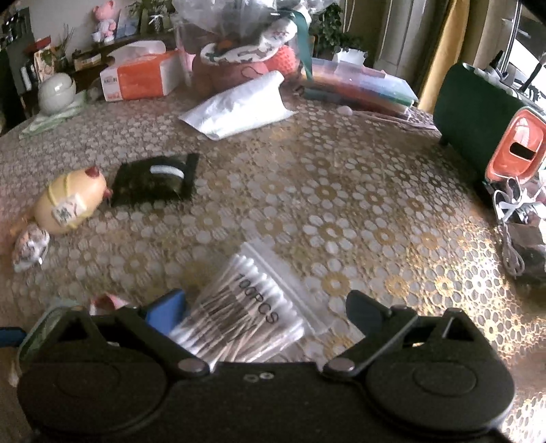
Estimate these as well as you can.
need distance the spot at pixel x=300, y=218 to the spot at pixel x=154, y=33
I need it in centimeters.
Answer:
179.4 centimeters.
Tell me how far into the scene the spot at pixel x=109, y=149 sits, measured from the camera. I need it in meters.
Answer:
0.261 meters.
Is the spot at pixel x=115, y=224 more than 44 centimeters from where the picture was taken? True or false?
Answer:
False.
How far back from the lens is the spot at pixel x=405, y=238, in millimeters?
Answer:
200 millimeters.
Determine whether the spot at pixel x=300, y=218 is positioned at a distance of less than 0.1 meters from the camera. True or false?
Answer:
False.
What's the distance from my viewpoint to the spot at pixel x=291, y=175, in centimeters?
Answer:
24.0 centimeters.
